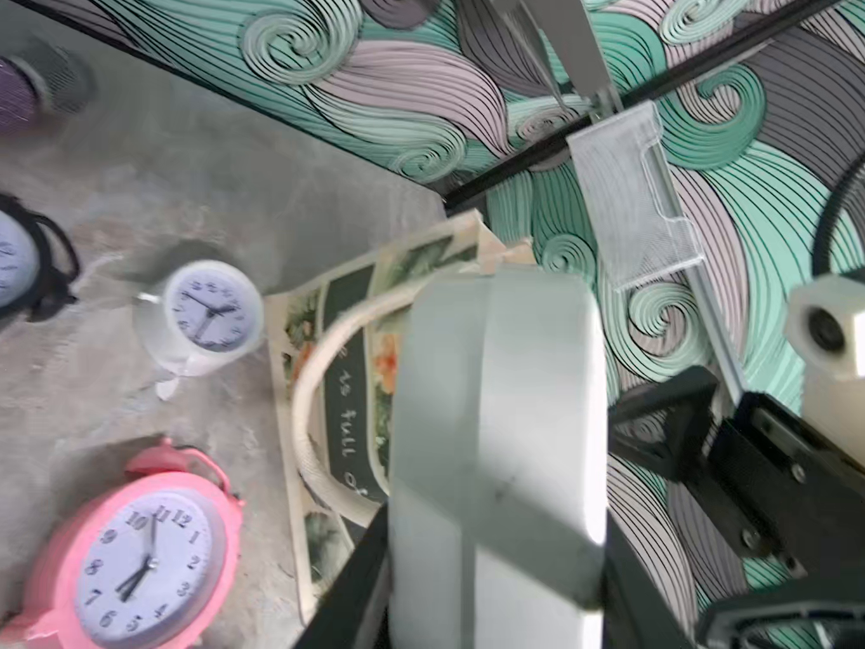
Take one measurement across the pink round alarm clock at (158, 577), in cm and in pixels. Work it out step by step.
True span ≈ 11.2 cm
Opposite edges: (61, 526), (219, 609)
Apparent span = √((219 − 61)² + (609 − 526)²) = 178 px
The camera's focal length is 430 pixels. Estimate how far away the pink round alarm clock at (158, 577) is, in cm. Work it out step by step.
Depth = focal length × true span ÷ apparent span = 430 × 11.2 ÷ 178 = 27.1 cm
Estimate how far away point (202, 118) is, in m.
0.466
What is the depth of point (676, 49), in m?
0.727
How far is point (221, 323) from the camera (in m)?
0.374
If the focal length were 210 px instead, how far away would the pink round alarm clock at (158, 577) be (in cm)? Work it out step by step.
Depth = focal length × true span ÷ apparent span = 210 × 11.2 ÷ 178 = 13.2 cm
